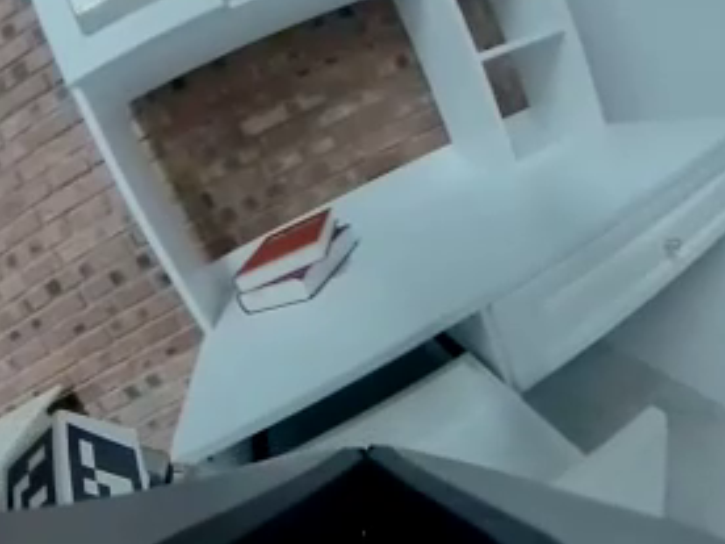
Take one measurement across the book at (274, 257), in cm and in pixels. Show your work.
Real span ≈ 19.2 cm
Edges: (234, 278), (335, 227)
Span in pixels = √((335 - 234)² + (278 - 227)²) = 113 px
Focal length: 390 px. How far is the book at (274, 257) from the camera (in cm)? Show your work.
Distance = focal length · real span / span in pixels = 390 · 19.2 / 113 = 66.3 cm
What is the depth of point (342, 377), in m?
0.405
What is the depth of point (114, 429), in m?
0.202
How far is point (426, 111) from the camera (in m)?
1.039
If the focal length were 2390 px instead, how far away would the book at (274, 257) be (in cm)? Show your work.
Distance = focal length · real span / span in pixels = 2390 · 19.2 / 113 = 406.1 cm
